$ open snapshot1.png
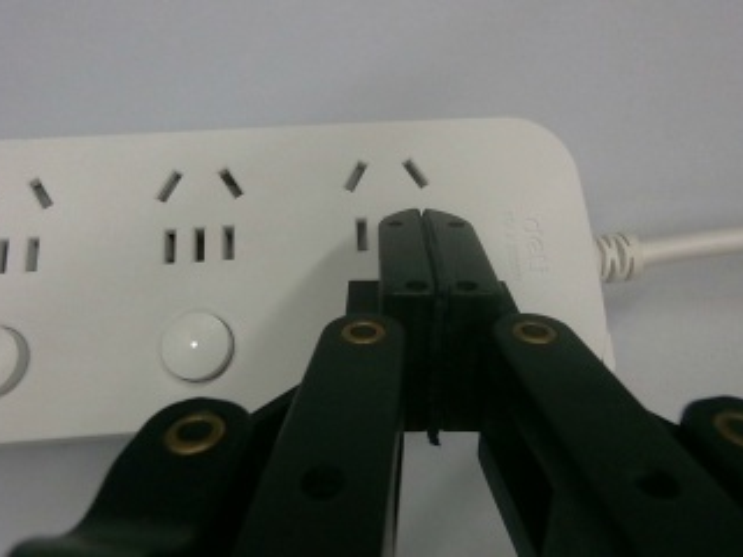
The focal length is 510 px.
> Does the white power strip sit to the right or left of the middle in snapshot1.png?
left
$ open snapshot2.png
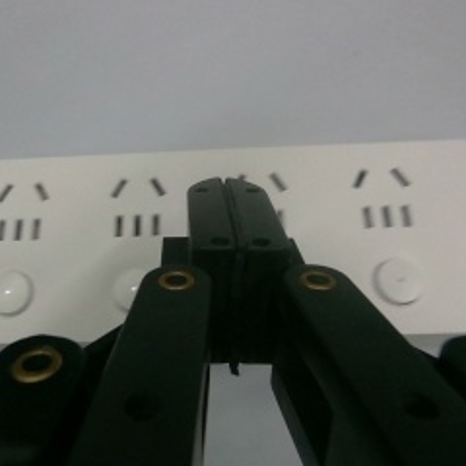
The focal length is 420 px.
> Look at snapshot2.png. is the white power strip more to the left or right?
right
